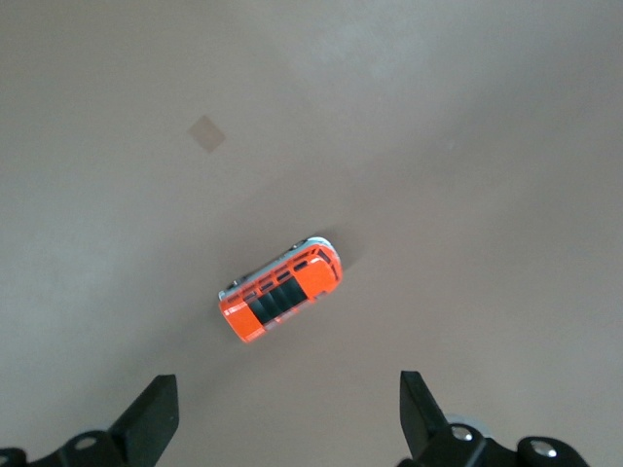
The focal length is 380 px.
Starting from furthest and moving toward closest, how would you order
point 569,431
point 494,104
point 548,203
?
point 569,431 → point 548,203 → point 494,104

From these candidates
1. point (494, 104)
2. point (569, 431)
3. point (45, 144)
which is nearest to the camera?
point (45, 144)

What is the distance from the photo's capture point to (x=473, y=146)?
1.287 ft

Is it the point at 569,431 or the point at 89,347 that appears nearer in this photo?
the point at 89,347

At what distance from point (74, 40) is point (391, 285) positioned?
1.261ft

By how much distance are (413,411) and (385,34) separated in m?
0.346

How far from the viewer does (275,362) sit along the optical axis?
0.421 metres

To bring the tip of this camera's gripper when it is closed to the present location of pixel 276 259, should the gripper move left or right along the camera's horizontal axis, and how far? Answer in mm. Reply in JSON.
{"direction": "left", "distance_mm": 29}

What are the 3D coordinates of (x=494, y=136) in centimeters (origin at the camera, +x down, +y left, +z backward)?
(-10.6, -18.8, -39.3)

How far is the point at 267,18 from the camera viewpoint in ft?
1.132

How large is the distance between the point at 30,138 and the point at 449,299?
0.452 m

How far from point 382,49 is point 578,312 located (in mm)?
383

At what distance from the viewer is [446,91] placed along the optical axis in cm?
37.7

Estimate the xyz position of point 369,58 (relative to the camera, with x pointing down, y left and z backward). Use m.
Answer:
(-0.173, -0.053, -0.362)

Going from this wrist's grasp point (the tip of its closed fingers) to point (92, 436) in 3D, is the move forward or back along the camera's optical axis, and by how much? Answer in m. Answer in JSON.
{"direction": "back", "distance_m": 0.059}

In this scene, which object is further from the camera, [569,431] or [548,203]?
[569,431]

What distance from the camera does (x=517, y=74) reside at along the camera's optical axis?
381 millimetres

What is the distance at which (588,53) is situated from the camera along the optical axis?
1.261 ft

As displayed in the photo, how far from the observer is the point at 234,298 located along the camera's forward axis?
1.184 feet

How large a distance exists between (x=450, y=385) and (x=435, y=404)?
1.225 ft

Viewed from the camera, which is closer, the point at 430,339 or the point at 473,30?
the point at 473,30

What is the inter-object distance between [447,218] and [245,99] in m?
0.241

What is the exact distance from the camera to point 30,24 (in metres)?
0.325

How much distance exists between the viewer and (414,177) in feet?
1.288

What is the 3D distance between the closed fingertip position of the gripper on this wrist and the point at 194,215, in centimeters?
25.3

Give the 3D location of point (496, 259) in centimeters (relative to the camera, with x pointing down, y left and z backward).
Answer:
(2.4, -20.6, -42.3)

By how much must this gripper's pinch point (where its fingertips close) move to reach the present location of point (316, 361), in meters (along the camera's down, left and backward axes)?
(0.078, -0.013, -0.262)
